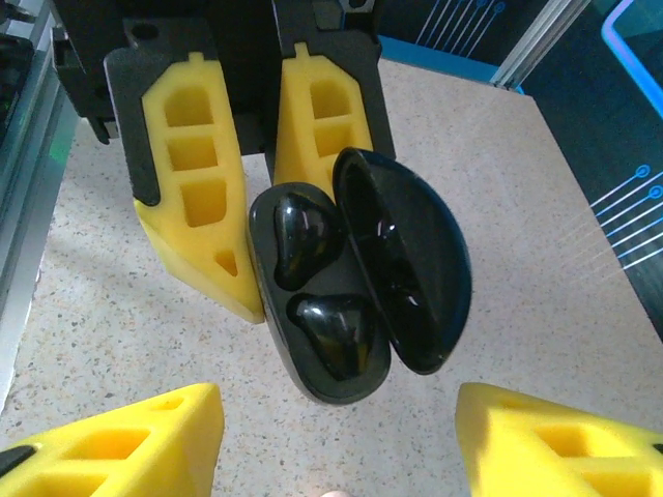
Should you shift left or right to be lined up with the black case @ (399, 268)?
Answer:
Right.
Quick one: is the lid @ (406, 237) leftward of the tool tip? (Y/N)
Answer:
N.
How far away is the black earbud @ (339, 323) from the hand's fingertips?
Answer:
2.6 cm.
